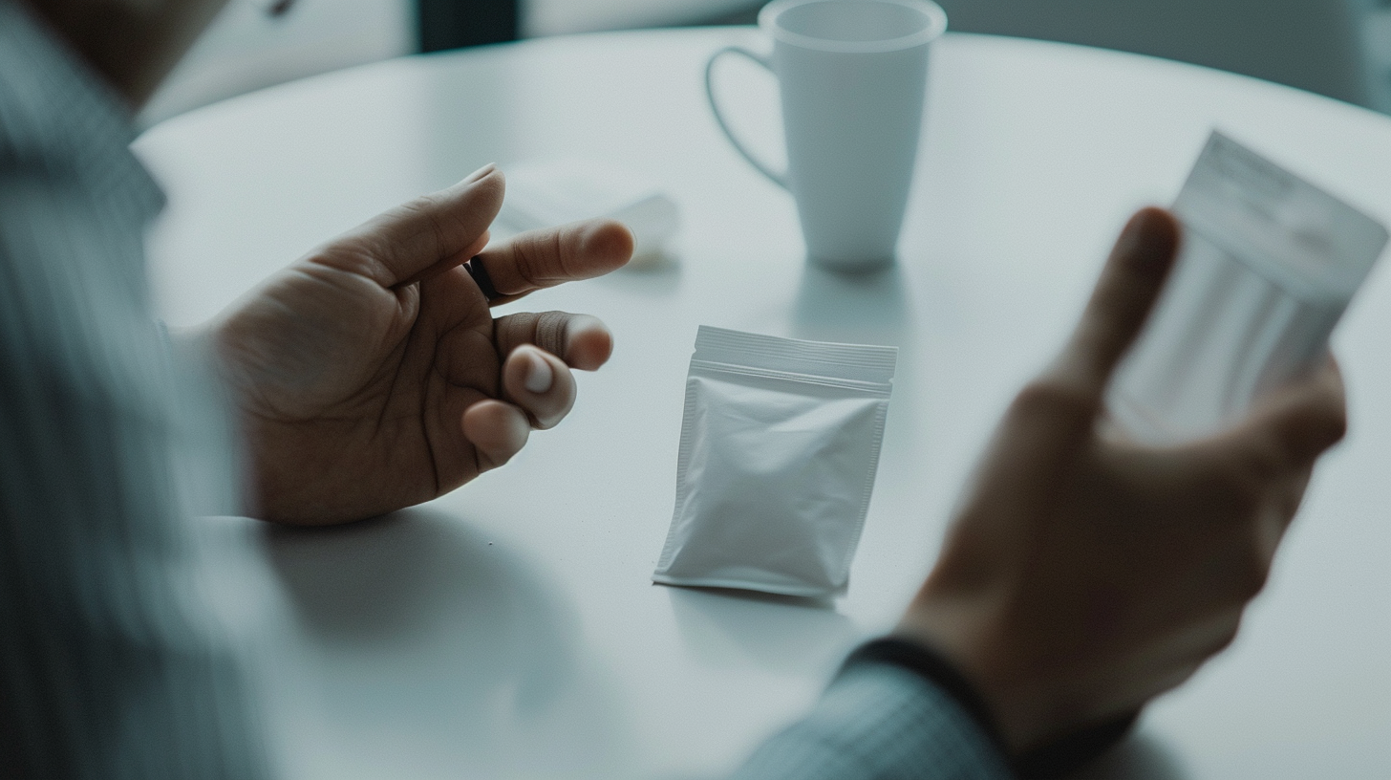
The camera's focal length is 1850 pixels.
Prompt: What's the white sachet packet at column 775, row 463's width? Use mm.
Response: The white sachet packet at column 775, row 463: about 71mm.

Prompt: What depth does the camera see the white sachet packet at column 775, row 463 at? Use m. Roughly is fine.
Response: It's about 0.67m away.

